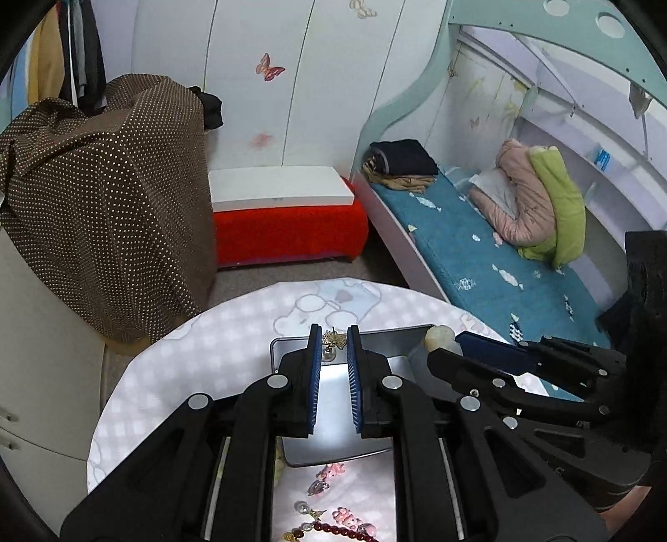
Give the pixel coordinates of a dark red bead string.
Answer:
(334, 530)

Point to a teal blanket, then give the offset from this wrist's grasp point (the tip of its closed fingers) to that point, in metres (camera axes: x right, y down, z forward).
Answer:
(480, 258), offset (0.580, -0.073, 0.770)

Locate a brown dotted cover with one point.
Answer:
(112,200)

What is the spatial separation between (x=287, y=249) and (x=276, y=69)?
2.661ft

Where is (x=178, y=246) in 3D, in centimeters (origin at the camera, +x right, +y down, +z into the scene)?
(-35.7, -5.1, 51.1)

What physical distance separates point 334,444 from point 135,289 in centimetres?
51.6

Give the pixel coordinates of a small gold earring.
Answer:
(334, 340)

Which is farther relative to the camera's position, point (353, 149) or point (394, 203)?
point (353, 149)

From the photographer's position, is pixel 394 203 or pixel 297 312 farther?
pixel 394 203

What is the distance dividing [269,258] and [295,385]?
1088 mm

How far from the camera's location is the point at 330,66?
0.860 metres

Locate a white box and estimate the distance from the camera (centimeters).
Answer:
(281, 186), 103.2 centimeters

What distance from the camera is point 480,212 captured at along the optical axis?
3.879ft

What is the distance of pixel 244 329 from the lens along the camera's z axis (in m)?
0.246

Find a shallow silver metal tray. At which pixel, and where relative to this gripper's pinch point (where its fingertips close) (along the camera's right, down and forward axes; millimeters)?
[374,337], offset (34, 21, 71)

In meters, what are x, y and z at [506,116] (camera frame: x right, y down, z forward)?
(1.166, -1.025, 1.211)

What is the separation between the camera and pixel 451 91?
1.048 m

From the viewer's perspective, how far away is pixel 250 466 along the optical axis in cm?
4.3

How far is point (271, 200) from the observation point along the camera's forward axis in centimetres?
96.8

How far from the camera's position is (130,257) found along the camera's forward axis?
39.8 cm

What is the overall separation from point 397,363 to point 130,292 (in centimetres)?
56.0

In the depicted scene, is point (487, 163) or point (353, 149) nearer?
point (353, 149)

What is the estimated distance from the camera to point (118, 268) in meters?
0.401
